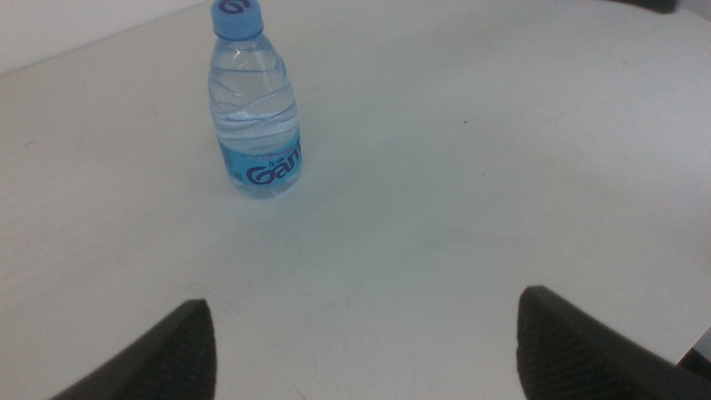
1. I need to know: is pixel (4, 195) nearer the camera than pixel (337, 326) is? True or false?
False.
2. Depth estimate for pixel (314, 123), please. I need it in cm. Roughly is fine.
49 cm.
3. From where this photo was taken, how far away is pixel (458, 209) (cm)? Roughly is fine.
42 cm.
